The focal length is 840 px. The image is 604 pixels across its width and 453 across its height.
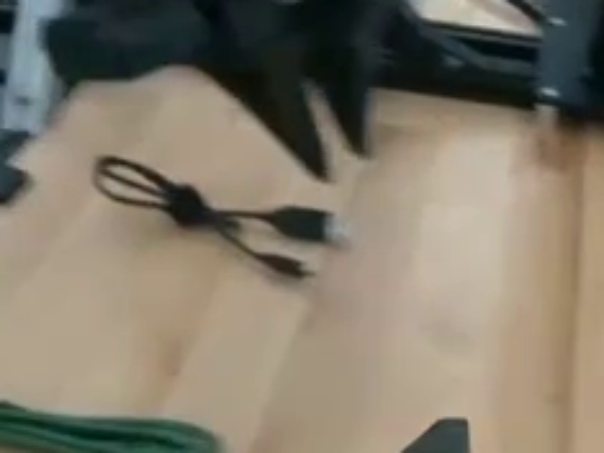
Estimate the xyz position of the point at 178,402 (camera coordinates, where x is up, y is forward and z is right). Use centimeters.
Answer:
(-7.9, 39.0, -5.3)

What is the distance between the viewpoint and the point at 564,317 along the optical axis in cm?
41.4

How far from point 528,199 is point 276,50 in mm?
220

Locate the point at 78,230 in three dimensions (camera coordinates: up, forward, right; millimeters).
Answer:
(-4, 488, -115)

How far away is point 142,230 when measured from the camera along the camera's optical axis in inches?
19.11

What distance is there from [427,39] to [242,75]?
0.854 ft

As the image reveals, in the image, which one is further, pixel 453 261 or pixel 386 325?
pixel 453 261

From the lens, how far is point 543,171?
515 millimetres

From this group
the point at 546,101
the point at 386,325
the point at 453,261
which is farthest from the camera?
the point at 546,101

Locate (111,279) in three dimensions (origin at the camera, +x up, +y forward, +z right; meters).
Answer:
(-0.028, 0.455, -0.093)

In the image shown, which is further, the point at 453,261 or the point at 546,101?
the point at 546,101

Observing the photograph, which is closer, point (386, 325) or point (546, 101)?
point (386, 325)

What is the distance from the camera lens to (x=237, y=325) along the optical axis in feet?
1.394

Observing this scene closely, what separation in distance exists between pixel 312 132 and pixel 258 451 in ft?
0.450

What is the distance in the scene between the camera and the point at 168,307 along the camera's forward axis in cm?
43.7

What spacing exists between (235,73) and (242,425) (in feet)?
0.491

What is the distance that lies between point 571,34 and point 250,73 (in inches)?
13.54

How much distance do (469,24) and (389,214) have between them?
239 millimetres

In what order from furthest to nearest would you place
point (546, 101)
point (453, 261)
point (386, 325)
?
point (546, 101) > point (453, 261) > point (386, 325)

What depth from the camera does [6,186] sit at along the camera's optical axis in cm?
50.9

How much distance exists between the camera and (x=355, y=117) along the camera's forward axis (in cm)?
37.0

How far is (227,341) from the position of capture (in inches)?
16.44

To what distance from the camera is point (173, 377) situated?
1.315 ft
